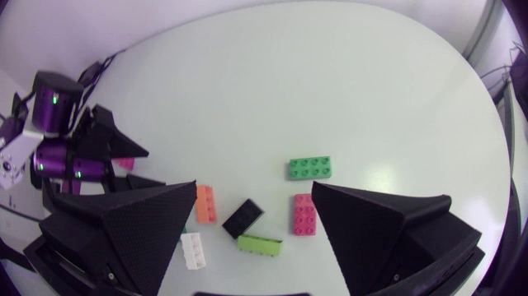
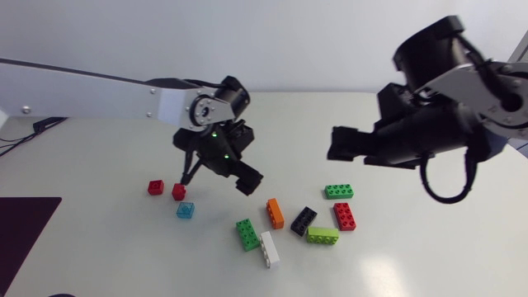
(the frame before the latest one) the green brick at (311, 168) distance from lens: 27.1 cm
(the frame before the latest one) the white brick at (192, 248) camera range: 25.1 cm
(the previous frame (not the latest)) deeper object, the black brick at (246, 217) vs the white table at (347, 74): the white table
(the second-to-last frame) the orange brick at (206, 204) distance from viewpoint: 27.8 cm
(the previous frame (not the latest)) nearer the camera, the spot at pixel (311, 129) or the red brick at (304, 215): the red brick at (304, 215)
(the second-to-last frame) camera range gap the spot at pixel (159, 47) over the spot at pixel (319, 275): 35.4 cm
